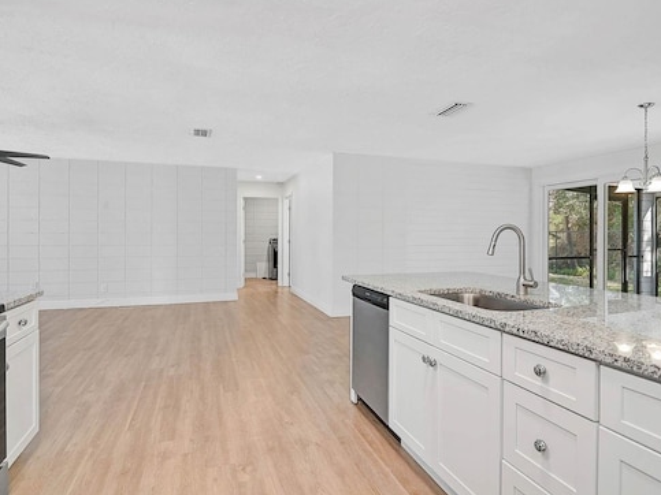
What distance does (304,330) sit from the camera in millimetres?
5383

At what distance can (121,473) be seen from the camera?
88.6 inches

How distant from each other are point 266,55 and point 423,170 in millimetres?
4437

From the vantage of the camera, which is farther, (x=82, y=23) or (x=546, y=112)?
(x=546, y=112)

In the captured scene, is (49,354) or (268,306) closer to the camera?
(49,354)

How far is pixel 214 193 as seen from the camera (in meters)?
7.74

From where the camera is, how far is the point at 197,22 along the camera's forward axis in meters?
2.39

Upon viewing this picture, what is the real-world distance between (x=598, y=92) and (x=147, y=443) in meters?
4.12

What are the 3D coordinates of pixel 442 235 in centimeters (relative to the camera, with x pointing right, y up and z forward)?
(182, 19, 697)

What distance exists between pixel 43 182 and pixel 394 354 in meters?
6.79

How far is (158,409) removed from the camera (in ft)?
10.0

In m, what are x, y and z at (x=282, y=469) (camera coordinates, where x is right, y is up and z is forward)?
(-0.24, -1.13, 2.25)

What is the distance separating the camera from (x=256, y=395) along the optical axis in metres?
3.26

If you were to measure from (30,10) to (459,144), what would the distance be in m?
4.60

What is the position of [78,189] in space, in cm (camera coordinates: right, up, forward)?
(-400, 93, 711)

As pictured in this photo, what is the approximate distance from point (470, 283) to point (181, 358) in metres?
2.89

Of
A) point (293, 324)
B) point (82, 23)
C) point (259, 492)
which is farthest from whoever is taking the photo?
point (293, 324)

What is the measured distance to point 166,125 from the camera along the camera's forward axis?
4681 mm

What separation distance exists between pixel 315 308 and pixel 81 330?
10.3 feet

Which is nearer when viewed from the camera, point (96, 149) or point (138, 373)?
point (138, 373)

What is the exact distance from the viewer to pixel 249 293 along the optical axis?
8.62m

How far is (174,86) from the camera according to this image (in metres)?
3.45

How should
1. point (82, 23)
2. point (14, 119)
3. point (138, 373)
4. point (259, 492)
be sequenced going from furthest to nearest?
point (14, 119), point (138, 373), point (82, 23), point (259, 492)
